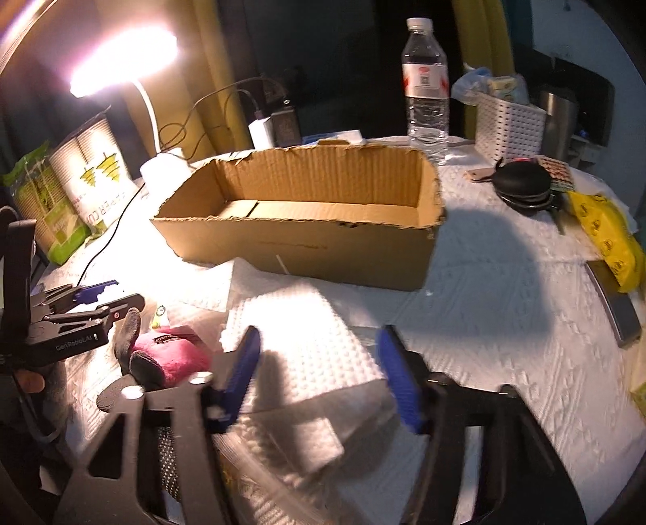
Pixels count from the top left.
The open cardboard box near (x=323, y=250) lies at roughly 167 mm from the camera.
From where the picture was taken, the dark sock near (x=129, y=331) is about 128 mm away.
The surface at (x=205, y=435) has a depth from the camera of 49 mm.
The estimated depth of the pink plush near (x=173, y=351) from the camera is 138 mm.
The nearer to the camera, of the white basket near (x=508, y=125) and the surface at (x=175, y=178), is the white basket near (x=508, y=125).
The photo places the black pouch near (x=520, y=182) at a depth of 203 mm.
